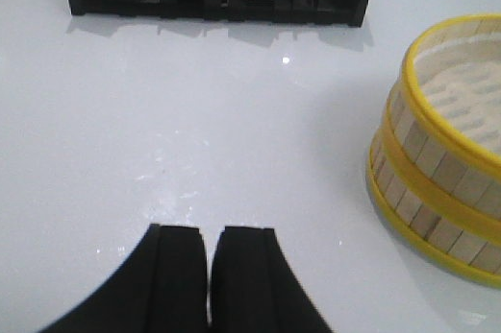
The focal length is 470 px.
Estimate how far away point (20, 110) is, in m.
0.529
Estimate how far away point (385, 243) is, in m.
0.422
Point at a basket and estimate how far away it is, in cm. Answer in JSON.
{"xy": [443, 160], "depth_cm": 34.8}
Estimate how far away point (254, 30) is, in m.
0.644
